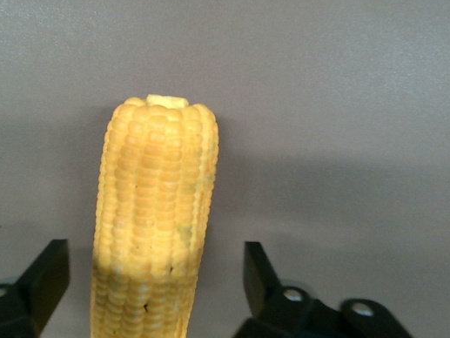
* **the corn located at (160, 141) horizontal offset from tool tip (cm; use signs: + is left):** -0.2
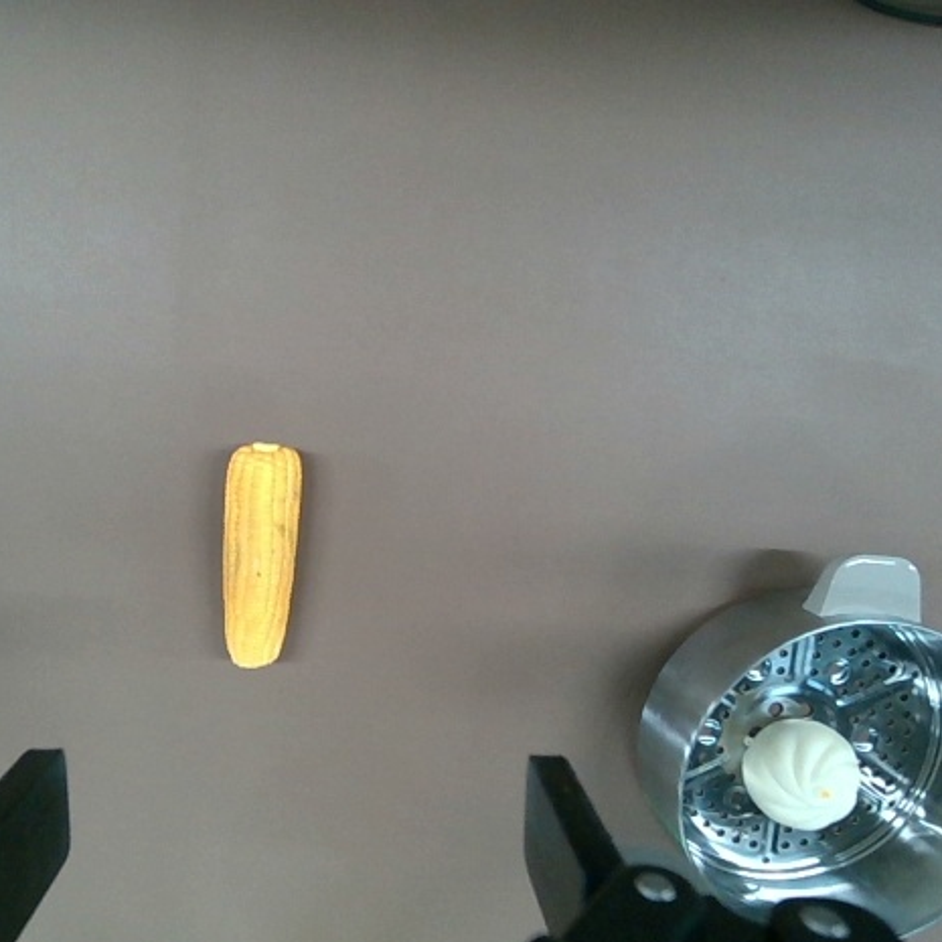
* **the corn located at (262, 485) horizontal offset from tool tip (cm; use signs: + is left):** 4.7
